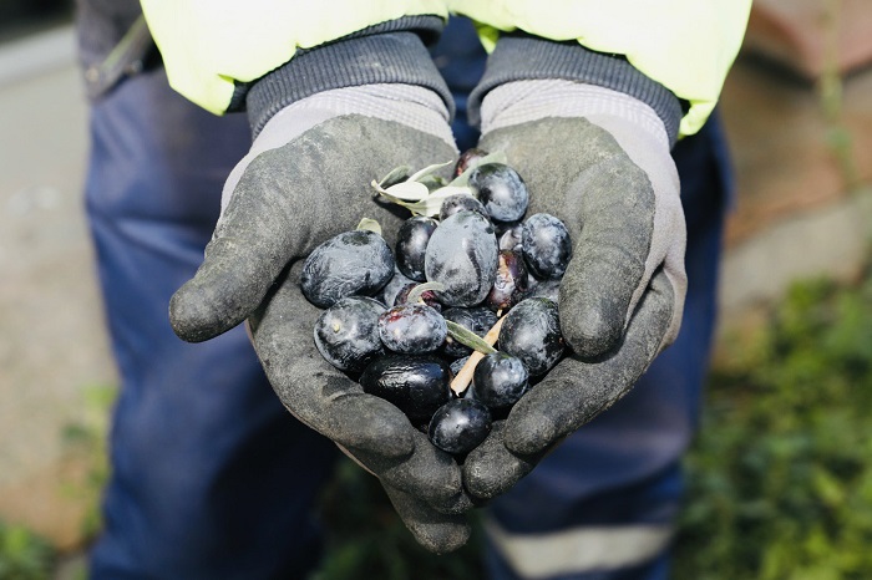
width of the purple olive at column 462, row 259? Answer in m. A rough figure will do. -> About 0.03 meters, judging by the image.
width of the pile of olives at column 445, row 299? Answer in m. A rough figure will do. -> About 0.11 meters, judging by the image.
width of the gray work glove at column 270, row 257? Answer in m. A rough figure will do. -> About 0.12 meters, judging by the image.
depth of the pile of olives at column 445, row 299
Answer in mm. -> I'd estimate 637 millimeters.
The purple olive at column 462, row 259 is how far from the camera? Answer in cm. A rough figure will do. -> The purple olive at column 462, row 259 sits about 62 centimeters away.
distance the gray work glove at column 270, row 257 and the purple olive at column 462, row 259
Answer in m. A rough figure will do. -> Just about 0.08 meters.
